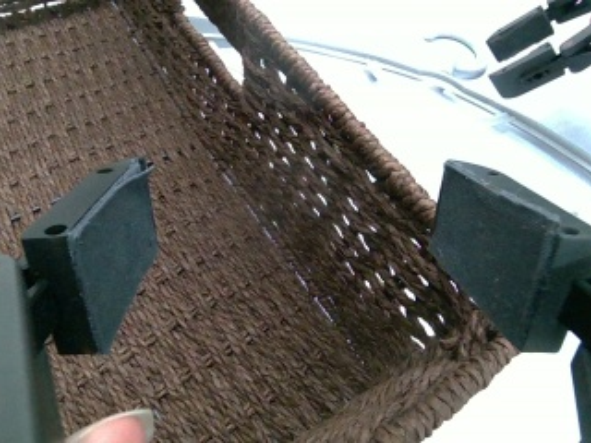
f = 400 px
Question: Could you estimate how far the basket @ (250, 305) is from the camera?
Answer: Its depth is about 22.0 cm.

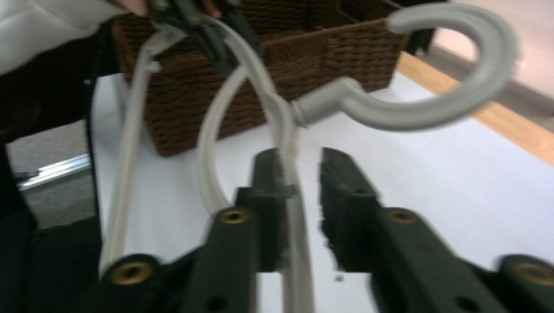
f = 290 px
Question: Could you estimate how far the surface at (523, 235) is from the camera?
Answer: Its depth is about 28.4 cm.

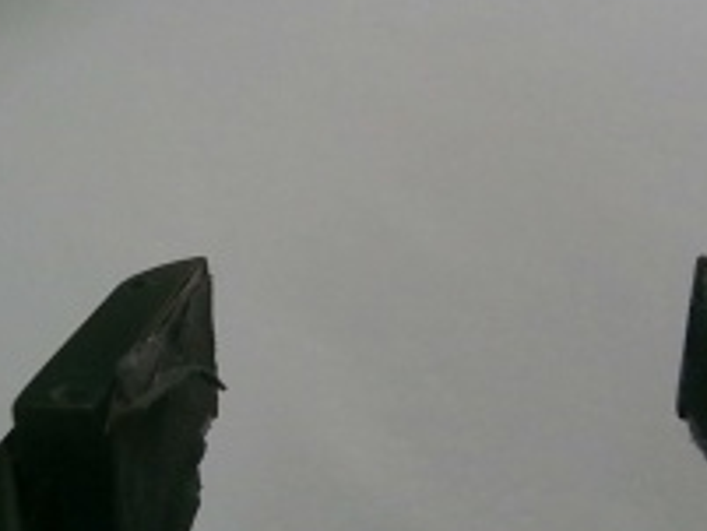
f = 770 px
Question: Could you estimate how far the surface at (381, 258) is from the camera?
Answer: Its depth is about 23.9 cm.

